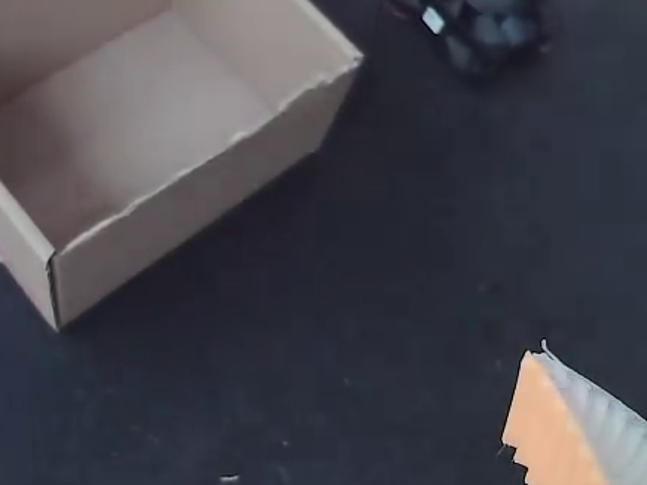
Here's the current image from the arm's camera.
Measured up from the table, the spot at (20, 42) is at 5.0 centimetres.
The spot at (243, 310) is 0.0 centimetres above the table.
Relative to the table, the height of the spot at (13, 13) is 7.6 centimetres.
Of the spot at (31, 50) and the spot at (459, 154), the spot at (31, 50) is higher.
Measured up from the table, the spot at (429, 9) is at 2.1 centimetres.
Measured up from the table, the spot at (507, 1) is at 4.4 centimetres.
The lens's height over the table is 37.5 centimetres.
